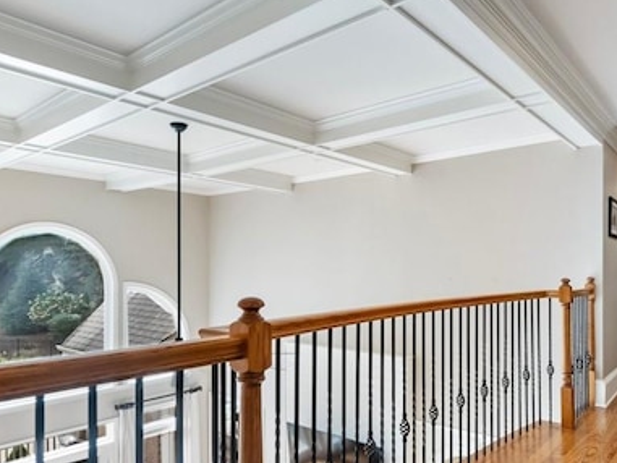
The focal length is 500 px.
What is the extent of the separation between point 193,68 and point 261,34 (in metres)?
0.54

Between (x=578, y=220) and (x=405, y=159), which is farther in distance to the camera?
(x=405, y=159)

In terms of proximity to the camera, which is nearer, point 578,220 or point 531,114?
point 531,114

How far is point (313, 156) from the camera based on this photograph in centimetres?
495

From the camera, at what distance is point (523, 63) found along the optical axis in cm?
252

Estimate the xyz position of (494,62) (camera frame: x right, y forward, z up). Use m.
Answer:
(0.93, 2.49, 0.83)

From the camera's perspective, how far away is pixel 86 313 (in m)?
6.27

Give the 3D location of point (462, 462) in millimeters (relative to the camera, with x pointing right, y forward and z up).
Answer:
(887, 2691, -1330)

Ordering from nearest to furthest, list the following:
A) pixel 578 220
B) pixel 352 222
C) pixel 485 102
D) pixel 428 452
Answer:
pixel 485 102
pixel 578 220
pixel 428 452
pixel 352 222

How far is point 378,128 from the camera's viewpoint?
3.79 meters

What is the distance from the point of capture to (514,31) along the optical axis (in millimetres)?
2401

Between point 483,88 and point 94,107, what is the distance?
247 cm

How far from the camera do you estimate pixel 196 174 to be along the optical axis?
213 inches

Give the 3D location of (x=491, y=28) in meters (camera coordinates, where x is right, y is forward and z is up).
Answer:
(0.82, 2.23, 0.89)

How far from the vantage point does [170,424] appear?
6.74 m

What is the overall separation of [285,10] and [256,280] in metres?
5.03

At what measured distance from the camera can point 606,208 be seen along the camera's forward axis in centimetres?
415

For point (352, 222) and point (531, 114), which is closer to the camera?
point (531, 114)

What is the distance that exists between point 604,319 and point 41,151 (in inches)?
194

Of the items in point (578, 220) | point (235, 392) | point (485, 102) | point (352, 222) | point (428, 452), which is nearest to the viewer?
point (235, 392)

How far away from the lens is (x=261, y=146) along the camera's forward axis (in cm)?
482

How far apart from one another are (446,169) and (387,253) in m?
1.11

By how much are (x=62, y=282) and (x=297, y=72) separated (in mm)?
4328
